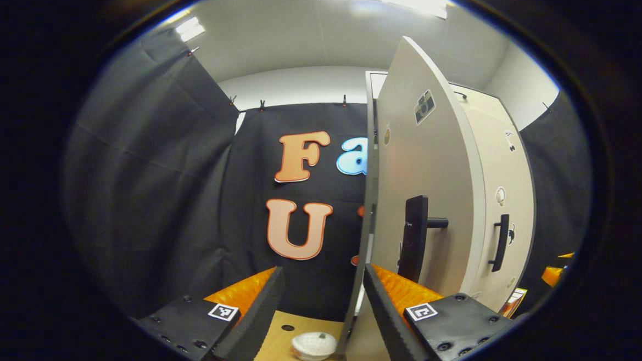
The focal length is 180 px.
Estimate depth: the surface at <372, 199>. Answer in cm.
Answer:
Roughly 40.1 cm
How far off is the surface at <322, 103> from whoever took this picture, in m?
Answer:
Roughly 1.043 m
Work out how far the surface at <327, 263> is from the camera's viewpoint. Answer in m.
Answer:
Roughly 0.754 m
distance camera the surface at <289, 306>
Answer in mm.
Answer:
Roughly 708 mm
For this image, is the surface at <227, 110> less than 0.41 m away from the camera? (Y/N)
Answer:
N
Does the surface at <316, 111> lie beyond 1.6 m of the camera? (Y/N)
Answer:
N
